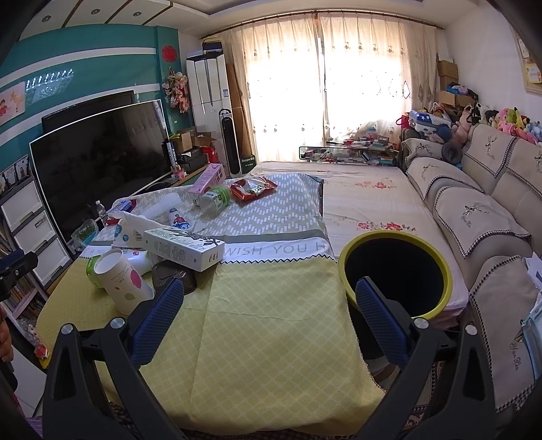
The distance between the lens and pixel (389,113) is 7.1 ft.
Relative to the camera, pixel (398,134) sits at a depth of 7.2 ft.
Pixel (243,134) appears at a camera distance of 9.1 ft.
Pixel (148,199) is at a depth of 1.9 ft.
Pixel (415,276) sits 1.2 ft from the camera.
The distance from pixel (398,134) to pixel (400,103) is 1.5 ft.
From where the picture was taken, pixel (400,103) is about 6.6 ft away.
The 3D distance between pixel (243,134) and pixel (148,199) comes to 8.2 ft.
